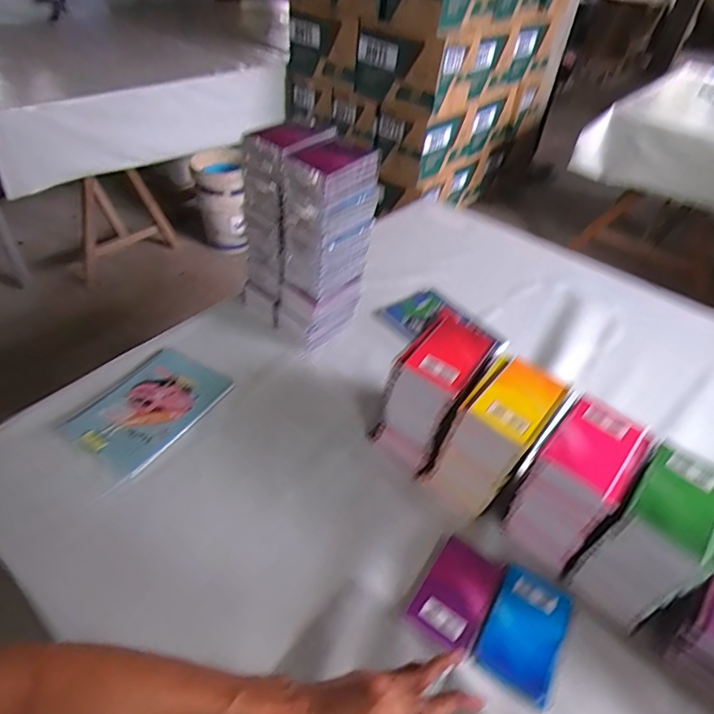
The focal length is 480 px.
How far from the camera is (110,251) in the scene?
2.551 m

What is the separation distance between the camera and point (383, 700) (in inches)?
15.76

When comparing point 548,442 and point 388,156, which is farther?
point 388,156

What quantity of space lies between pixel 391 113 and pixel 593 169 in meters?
1.085

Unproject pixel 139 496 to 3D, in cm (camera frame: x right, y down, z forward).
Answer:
(-32.1, 20.6, 71.6)

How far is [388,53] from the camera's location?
228.8 cm

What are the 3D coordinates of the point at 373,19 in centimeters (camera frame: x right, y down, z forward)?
(7.8, -154.7, 222.0)

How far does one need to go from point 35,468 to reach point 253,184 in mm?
545

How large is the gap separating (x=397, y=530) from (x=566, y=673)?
0.819ft

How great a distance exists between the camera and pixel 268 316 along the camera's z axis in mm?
975

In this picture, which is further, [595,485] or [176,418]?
[176,418]

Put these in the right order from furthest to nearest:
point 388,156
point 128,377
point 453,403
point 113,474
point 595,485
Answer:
point 388,156 → point 128,377 → point 113,474 → point 453,403 → point 595,485

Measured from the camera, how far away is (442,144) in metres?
2.527

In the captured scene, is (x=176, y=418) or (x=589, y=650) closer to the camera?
(x=589, y=650)

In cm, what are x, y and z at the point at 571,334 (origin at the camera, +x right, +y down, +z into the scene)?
(45.7, -4.8, 103.3)

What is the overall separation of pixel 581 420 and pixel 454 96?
2182 mm

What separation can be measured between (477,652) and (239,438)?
1.447ft

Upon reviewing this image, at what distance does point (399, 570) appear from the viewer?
63.1 centimetres

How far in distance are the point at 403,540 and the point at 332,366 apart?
1.196 ft

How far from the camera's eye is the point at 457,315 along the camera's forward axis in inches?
40.43

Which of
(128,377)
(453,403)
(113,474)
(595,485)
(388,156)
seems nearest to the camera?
(595,485)

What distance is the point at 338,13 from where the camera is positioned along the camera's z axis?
2237 mm

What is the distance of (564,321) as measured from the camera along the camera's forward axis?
1065mm
